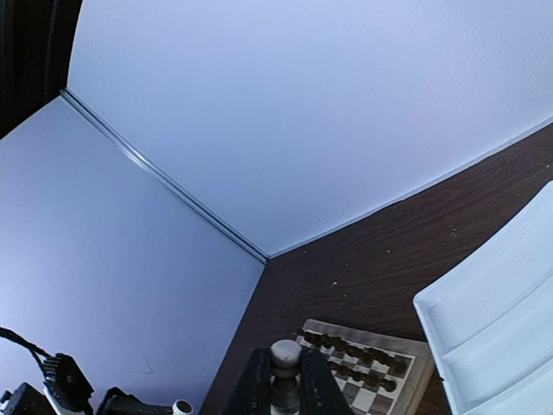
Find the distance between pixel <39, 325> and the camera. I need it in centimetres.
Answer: Around 52 centimetres.
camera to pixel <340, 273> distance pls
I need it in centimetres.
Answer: Its depth is about 62 centimetres.
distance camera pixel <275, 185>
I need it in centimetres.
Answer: Its depth is about 77 centimetres.
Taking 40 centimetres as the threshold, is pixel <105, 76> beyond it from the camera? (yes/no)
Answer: yes
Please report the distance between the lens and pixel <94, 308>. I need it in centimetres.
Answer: The camera is 63 centimetres from pixel <94, 308>.
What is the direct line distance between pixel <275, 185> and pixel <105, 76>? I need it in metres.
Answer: Approximately 0.60 metres.
